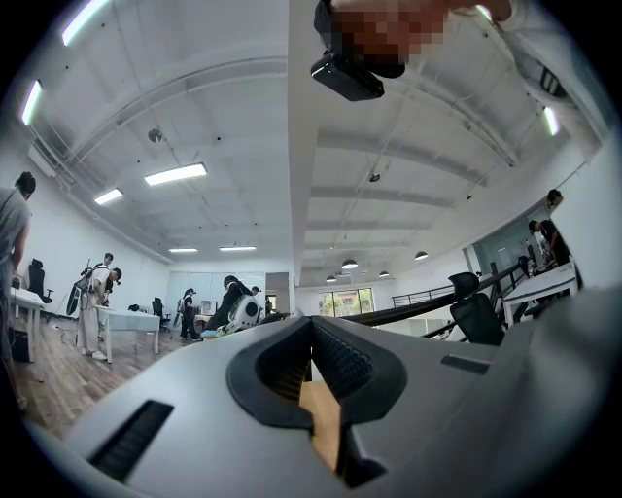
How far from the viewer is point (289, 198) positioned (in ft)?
12.505

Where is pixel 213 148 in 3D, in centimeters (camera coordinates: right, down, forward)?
(-185.4, -187.6, 217.6)

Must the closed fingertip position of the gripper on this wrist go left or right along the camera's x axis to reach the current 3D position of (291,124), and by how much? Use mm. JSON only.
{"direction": "left", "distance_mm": 139}

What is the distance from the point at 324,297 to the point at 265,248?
3545 mm

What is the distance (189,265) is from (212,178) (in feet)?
14.506

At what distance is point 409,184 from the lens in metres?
3.393

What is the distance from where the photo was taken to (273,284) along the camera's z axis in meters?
5.635

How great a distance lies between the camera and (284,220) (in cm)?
474.3

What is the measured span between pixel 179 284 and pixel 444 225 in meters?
11.471

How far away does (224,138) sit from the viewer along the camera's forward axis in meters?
2.056

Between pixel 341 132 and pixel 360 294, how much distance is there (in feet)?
22.005

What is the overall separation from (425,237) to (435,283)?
215.5 cm

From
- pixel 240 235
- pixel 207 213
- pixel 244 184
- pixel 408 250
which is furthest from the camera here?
pixel 408 250

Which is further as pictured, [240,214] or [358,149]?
[240,214]

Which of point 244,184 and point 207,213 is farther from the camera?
point 207,213

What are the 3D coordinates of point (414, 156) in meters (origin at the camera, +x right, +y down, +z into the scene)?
(2.258, -1.984, 2.510)

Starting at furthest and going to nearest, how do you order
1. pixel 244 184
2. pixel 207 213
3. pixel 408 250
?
pixel 408 250
pixel 207 213
pixel 244 184

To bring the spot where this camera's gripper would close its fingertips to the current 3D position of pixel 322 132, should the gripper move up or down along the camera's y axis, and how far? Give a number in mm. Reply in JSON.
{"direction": "up", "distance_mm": 2066}

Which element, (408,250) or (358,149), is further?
(408,250)

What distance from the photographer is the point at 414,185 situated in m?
3.405

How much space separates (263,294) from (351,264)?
342.6cm

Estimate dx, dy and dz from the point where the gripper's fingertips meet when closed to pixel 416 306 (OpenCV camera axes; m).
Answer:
(0.700, 0.350, 0.713)

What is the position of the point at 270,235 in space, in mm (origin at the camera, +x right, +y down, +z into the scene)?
(-1576, -433, 5621)

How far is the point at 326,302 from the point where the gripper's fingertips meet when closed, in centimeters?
716.8

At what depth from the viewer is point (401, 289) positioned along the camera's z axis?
6.634 meters

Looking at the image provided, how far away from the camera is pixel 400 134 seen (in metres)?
2.138

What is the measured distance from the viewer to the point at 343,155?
270.0 cm
